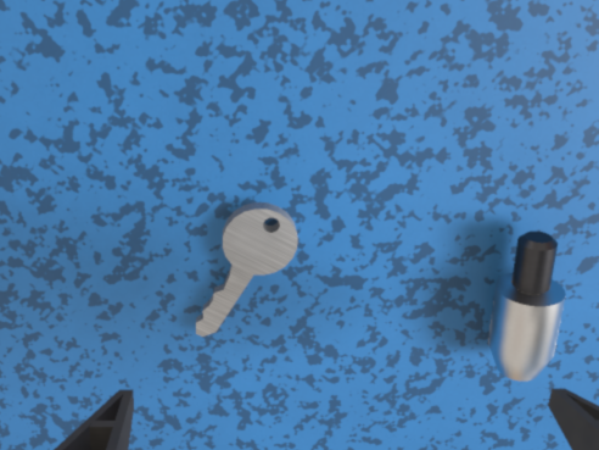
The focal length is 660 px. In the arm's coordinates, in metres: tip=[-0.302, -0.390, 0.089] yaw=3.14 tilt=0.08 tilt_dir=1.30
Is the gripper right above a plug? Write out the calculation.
Plug: at (527, 310)
Going straight down, the gripper lands at: (322, 312)
Offset right in the picture ~ 0.045 m
Offset up in the picture ~ 0.011 m
Picture right, in the arm's axes = (cos(yaw), sin(yaw)) = (cos(3.14), sin(3.14)) = (-1.000, 0.002)
Picture up, in the arm's axes = (-sin(yaw), cos(yaw)) = (-0.002, -1.000)
Move = offset right * picture right + offset up * picture up = 0.045 * (-1.000, 0.002) + 0.011 * (-0.002, -1.000) = (-0.045, -0.011) m
Target = tip + move = (-0.302, -0.390) + (-0.045, -0.011) = (-0.347, -0.401) m
Distance to move = sqrt((-0.045)**2 + (-0.011)**2) = 0.046 m
Lined up (within 0.02 m)? 0.046 >= 0.02, so no
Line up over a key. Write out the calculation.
Key: at (248, 256)
Going straight down, the gripper lands at: (322, 312)
Offset right in the picture ~ -0.019 m
Offset up in the picture ~ 0.019 m
Picture right, in the arm's axes = (cos(yaw), sin(yaw)) = (cos(3.14), sin(3.14)) = (-1.000, 0.002)
Picture up, in the arm's axes = (-sin(yaw), cos(yaw)) = (-0.002, -1.000)
Move = offset right * picture right + offset up * picture up = -0.019 * (-1.000, 0.002) + 0.019 * (-0.002, -1.000) = (0.019, -0.019) m
Target = tip + move = (-0.302, -0.390) + (0.019, -0.019) = (-0.283, -0.409) m
Distance to move = sqrt(0.019**2 + (-0.019)**2) = 0.027 m
Already lined up (within 0.02 m)? 0.027 >= 0.02, so no
